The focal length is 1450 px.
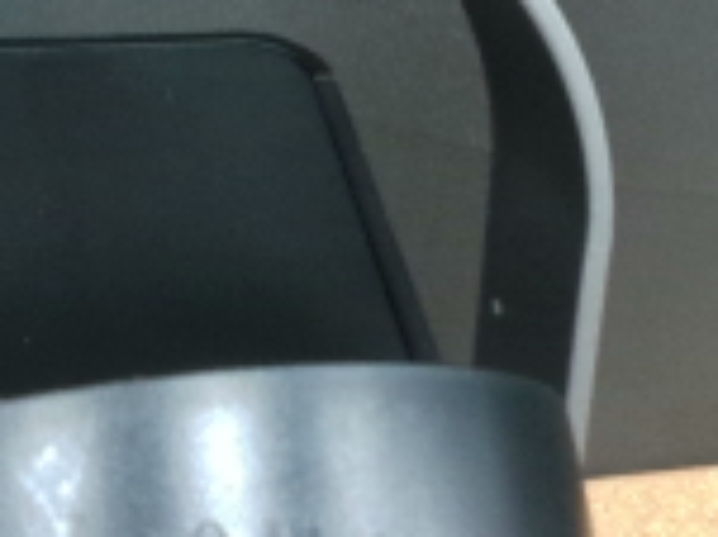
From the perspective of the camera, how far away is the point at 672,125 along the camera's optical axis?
0.472 m

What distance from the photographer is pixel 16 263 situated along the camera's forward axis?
262 mm

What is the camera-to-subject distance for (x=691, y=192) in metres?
0.497

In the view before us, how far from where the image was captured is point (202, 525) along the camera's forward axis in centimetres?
13.4

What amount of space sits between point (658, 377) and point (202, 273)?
1.166ft

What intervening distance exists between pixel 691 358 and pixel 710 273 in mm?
55

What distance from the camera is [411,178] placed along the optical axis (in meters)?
0.503

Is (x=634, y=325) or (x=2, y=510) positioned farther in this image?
(x=634, y=325)

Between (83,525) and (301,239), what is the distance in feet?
0.477

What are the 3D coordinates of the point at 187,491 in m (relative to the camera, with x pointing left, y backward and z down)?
(0.015, -0.134, 0.020)

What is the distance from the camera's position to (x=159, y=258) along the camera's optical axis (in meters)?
0.268

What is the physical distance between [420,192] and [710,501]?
0.222 m

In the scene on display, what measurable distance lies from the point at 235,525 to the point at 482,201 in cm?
38.1

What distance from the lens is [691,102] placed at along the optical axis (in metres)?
0.465

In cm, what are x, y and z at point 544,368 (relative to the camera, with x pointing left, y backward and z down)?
(-2.6, -20.2, 1.4)

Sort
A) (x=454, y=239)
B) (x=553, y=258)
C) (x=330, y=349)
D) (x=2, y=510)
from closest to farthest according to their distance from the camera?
(x=2, y=510)
(x=553, y=258)
(x=330, y=349)
(x=454, y=239)

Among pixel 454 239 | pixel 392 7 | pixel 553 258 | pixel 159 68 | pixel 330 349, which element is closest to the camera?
pixel 553 258

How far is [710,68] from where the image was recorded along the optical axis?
45.4cm

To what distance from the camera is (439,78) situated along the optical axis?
47.0cm

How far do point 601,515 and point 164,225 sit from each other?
1.285 feet

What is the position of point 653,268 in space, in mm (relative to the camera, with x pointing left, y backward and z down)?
(-108, -529, 0)

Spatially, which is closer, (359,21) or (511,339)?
(511,339)

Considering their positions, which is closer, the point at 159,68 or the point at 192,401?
the point at 192,401
